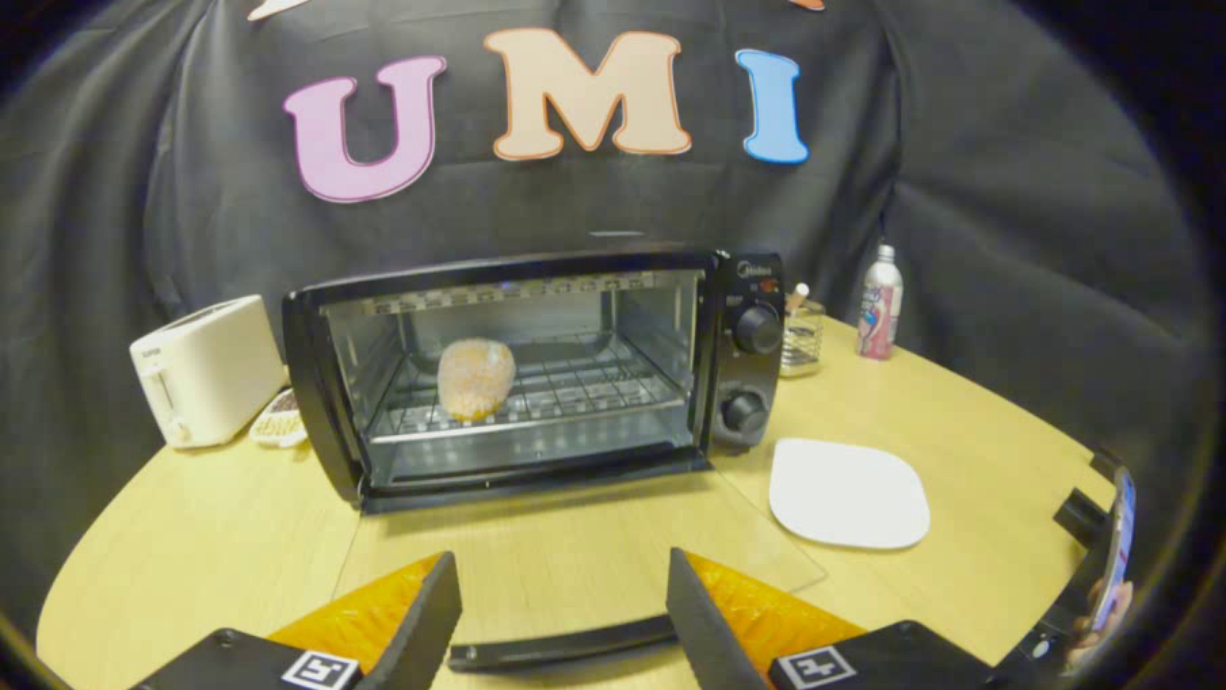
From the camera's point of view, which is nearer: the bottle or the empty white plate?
empty white plate
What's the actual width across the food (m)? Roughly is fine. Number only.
0.06
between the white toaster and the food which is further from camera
white toaster
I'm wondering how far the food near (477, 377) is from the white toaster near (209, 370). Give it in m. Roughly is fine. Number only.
0.37
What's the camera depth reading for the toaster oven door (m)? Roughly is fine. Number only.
0.29
